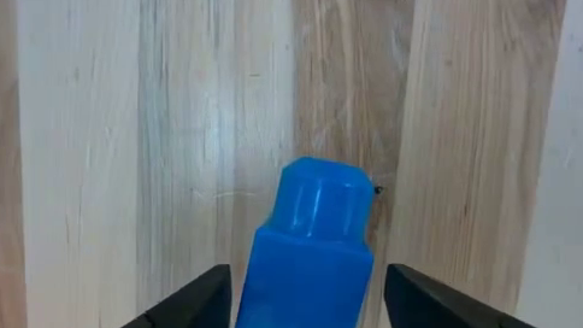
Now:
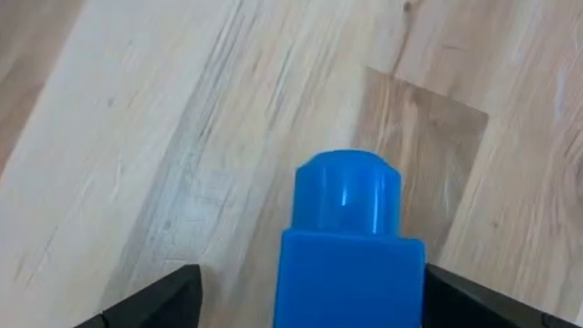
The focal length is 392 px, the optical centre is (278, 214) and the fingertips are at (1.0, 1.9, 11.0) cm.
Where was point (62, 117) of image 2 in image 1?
[44, 103]
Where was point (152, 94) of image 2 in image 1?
[107, 53]
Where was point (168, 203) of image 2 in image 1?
[157, 145]
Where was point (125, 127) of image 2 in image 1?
[97, 91]
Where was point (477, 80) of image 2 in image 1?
out of view
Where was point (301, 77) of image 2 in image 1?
out of view
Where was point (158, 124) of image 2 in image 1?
[122, 79]
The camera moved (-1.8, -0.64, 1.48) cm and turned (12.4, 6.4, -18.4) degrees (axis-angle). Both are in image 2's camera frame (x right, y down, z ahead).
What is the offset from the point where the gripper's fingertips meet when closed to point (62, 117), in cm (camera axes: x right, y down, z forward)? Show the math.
In image 1: (44, 103)
Lens distortion: small
Without the rotation = (44, 103) rotated by (-12.4, -6.4, 18.4) degrees = (32, 110)
Shift in x = 32 - 62 = -30 px
Pixels from centre = 32 - 278 = -246 px
Depth = (focal length * move right - pixels from centre * move ahead) / shift = (392 * (-1.8) - (-246) * 1.48) / (-30) = (-705.6 - (-364.08)) / (-30) = -341.52 / (-30) = 11.4 cm
Right of the camera = (x - centre x) * depth / focal length = (62 - 278) * 11.4 / 392 = -6.3 cm
Down from the camera = (y - centre y) * depth / focal length = (117 - 214) * 11.4 / 392 = -2.8 cm
Offset = (right, down, depth) - fingertips = (-6.3, -2.8, 11.4) - (1.0, 1.9, 11.0) = (-7.3, -4.7, 0.4) cm
Would the fingertips close on that exact spot? no
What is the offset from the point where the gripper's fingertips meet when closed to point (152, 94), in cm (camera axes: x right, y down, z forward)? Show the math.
In image 1: (107, 53)
Lens distortion: small
Without the rotation = (107, 53) rotated by (-12.4, -6.4, 18.4) degrees = (114, 89)
Shift in x = 114 - 152 = -38 px
Pixels from centre = 114 - 278 = -164 px
Depth = (focal length * move right - pixels from centre * move ahead) / shift = (392 * (-1.8) - (-164) * 1.48) / (-38) = (-705.6 - (-242.72)) / (-38) = -462.88 / (-38) = 12.2 cm
Right of the camera = (x - centre x) * depth / focal length = (152 - 278) * 12.2 / 392 = -3.9 cm
Down from the camera = (y - centre y) * depth / focal length = (94 - 214) * 12.2 / 392 = -3.7 cm
Offset = (right, down, depth) - fingertips = (-3.9, -3.7, 12.2) - (1.0, 1.9, 11.0) = (-4.9, -5.6, 1.2) cm
Would the fingertips close on that exact spot? no
